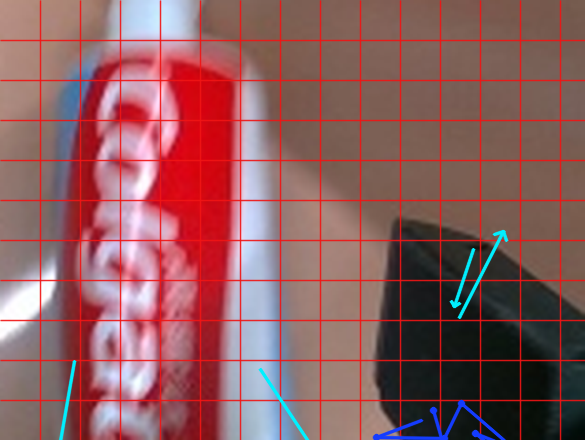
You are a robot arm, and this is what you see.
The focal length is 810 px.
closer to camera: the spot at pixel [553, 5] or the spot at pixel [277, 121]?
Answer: The spot at pixel [553, 5].
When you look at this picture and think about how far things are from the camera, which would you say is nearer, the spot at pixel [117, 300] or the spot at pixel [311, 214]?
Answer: The spot at pixel [117, 300] is in front.
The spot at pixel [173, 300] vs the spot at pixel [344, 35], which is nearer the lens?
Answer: Should be the spot at pixel [173, 300].
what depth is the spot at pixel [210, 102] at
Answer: Looks like 13.4 centimetres.
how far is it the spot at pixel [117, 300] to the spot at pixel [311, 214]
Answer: It's about 6.4 centimetres.
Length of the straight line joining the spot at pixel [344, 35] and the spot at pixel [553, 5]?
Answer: My estimate is 3.7 centimetres.
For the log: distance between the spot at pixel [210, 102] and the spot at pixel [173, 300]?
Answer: 3.5 centimetres or so.
